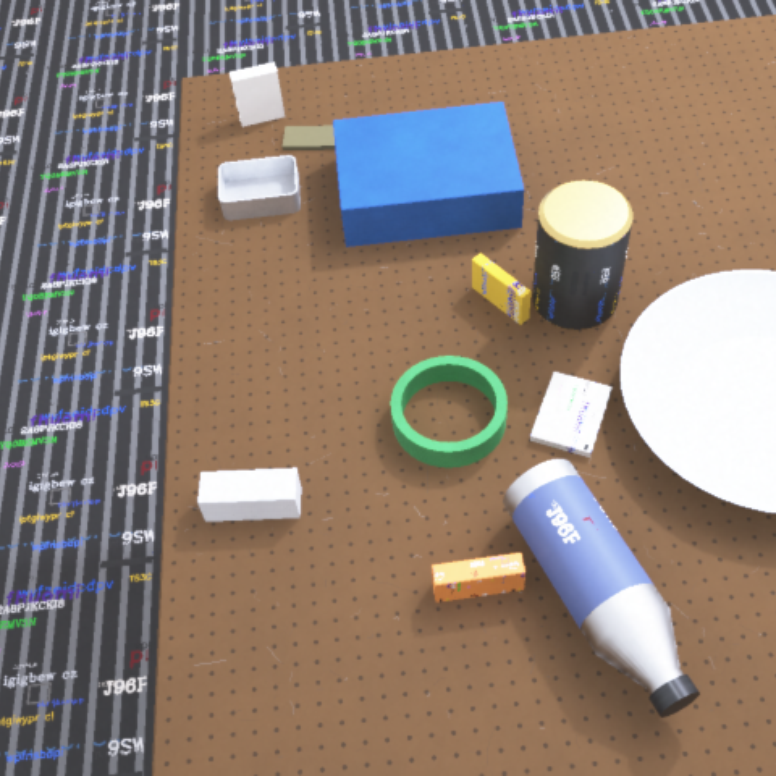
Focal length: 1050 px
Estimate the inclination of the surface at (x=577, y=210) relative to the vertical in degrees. 90
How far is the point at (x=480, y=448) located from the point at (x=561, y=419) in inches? 2.9
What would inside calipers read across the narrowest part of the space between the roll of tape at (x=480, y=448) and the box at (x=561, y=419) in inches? 0.9
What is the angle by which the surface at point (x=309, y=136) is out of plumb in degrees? 90
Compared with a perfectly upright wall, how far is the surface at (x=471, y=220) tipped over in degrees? 0
